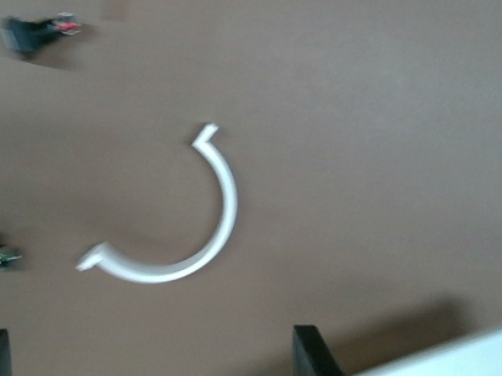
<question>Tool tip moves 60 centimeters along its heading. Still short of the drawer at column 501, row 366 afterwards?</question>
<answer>No.</answer>
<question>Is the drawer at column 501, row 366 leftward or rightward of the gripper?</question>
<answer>right</answer>
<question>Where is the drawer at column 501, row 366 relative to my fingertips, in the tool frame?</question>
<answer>Right: 29.9 centimeters, down: 15.2 centimeters, forward: 25.5 centimeters.</answer>
